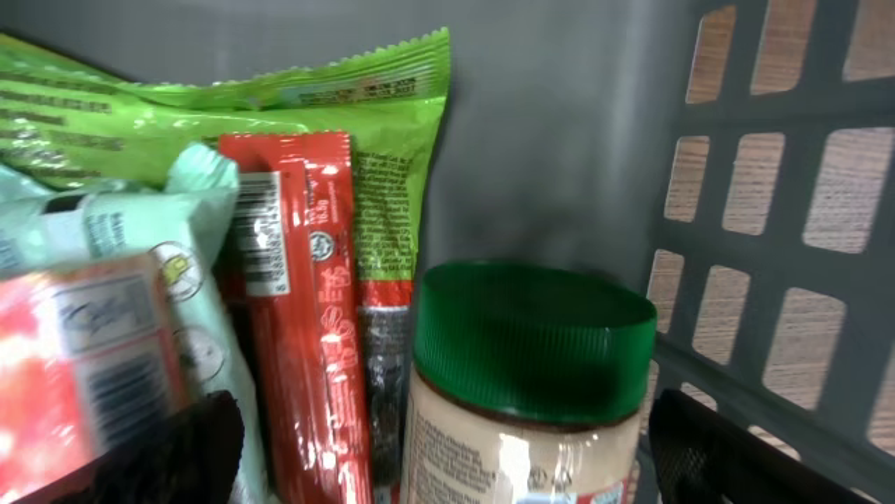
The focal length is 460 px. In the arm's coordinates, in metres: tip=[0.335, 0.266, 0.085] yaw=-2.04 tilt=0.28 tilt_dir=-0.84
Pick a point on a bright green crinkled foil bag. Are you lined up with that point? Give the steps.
Bright green crinkled foil bag: at (91, 125)
Spot straight below the gripper: (438, 378)
Gap right in the image ≈ -0.089 m
Gap up in the image ≈ 0.060 m
Image right, in the arm's axes = (cos(yaw), sin(yaw)) = (cos(-2.04), sin(-2.04)) = (-0.452, -0.892)
Image up, in the arm's axes = (-sin(yaw), cos(yaw)) = (0.892, -0.452)
Move = gap right × image right + gap up × image up = -0.089 × (-0.452, -0.892) + 0.060 × (0.892, -0.452) = (0.094, 0.052) m
Target = tip + move = (0.335, 0.266) + (0.094, 0.052) = (0.429, 0.318) m
Length of the move = √(0.094² + 0.052²) = 0.107 m
Lined up (within 0.02 m)? 0.107 ≥ 0.02, so no
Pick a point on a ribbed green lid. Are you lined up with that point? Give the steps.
Ribbed green lid: at (533, 347)
Spot straight below the gripper: (438, 378)
Gap right in the image ≈ 0.021 m
Gap up in the image ≈ 0.011 m
Image right, in the arm's axes = (cos(yaw), sin(yaw)) = (cos(-2.04), sin(-2.04)) = (-0.452, -0.892)
Image up, in the arm's axes = (-sin(yaw), cos(yaw)) = (0.892, -0.452)
Move = gap right × image right + gap up × image up = 0.021 × (-0.452, -0.892) + 0.011 × (0.892, -0.452) = (0.000, -0.024) m
Target = tip + move = (0.335, 0.266) + (0.000, -0.024) = (0.335, 0.242) m
Length of the move = √(0.000² + (-0.024)²) = 0.024 m
Lined up (within 0.02 m)? 0.024 ≥ 0.02, so no
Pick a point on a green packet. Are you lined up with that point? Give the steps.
Green packet: at (113, 219)
Spot straight below the gripper: (438, 378)
Gap right in the image ≈ -0.070 m
Gap up in the image ≈ 0.039 m
Image right, in the arm's axes = (cos(yaw), sin(yaw)) = (cos(-2.04), sin(-2.04)) = (-0.452, -0.892)
Image up, in the arm's axes = (-sin(yaw), cos(yaw)) = (0.892, -0.452)
Move = gap right × image right + gap up × image up = -0.070 × (-0.452, -0.892) + 0.039 × (0.892, -0.452) = (0.066, 0.045) m
Target = tip + move = (0.335, 0.266) + (0.066, 0.045) = (0.401, 0.311) m
Length of the move = √(0.066² + 0.045²) = 0.080 m
Lined up (within 0.02 m)? 0.080 ≥ 0.02, so no
